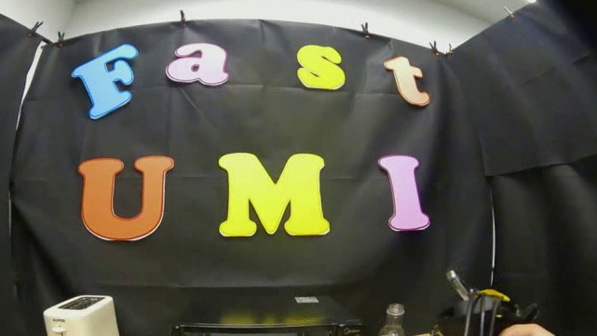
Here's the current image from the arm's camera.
**Next: point 184,72 or point 42,218, which is closer to the camera? Reply in plain English.**
Of point 184,72 and point 42,218, the one in front from the camera's view is point 42,218.

**Next: point 261,183 or point 339,93, which is closer to the camera? Reply in plain English.**
Of point 261,183 and point 339,93, the one in front from the camera's view is point 261,183.

**Is point 201,65 more distant from the camera than 200 cm? Yes or no?**
no

**Where along the depth axis is point 103,56, counting from the camera? Reply in plain English.**
Measured from the camera, point 103,56 is 88.1 cm away.

**depth of point 217,81
Reply in plain English.**
The depth of point 217,81 is 96.8 cm.

